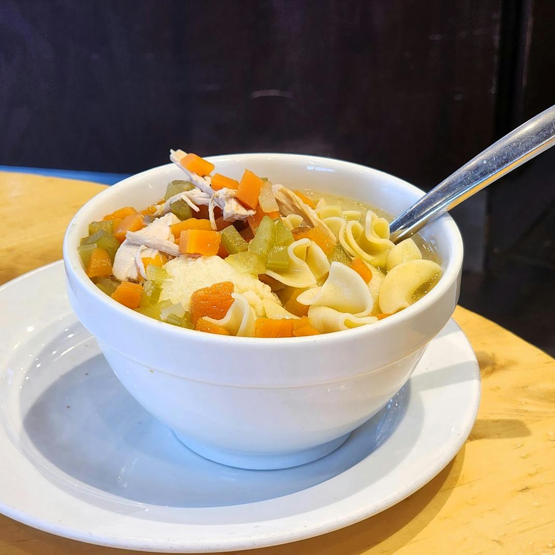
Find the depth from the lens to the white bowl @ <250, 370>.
I'd say 12.8 inches.

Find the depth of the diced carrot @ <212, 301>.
I'd say 13.9 inches.

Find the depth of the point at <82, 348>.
I'd say 16.8 inches.

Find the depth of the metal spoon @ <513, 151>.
I'd say 15.0 inches.

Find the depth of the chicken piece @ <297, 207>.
I'd say 16.3 inches.

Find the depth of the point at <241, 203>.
I'd say 15.9 inches.

